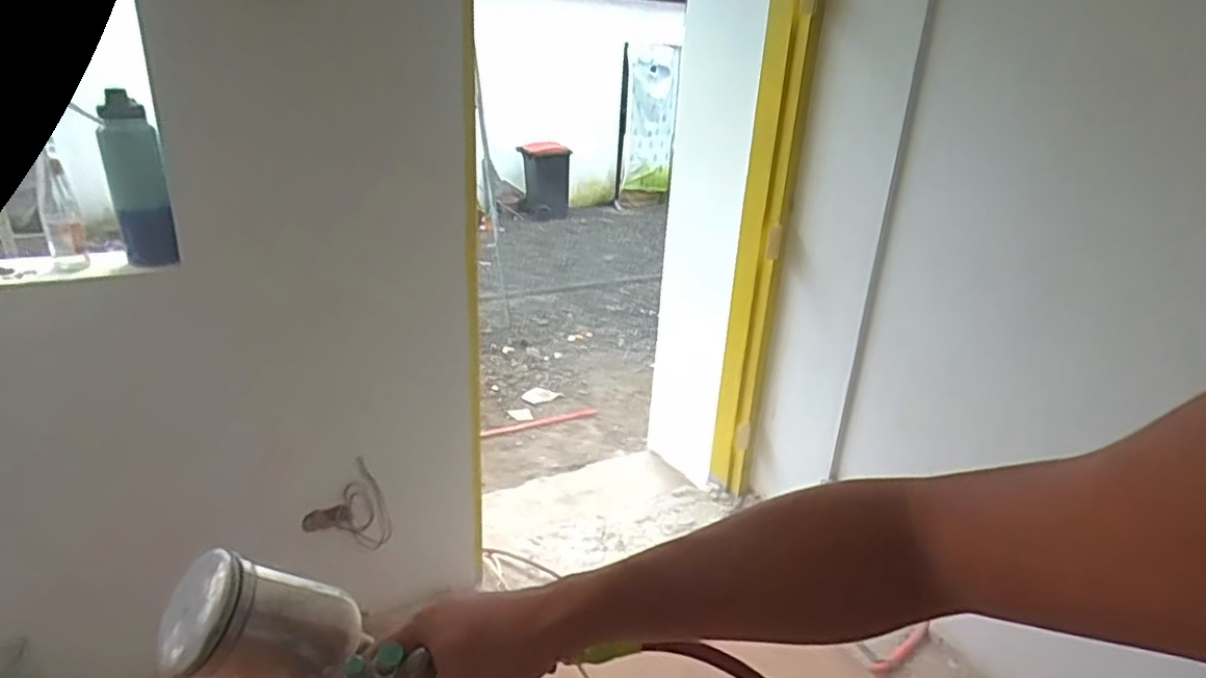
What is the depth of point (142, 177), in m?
1.16
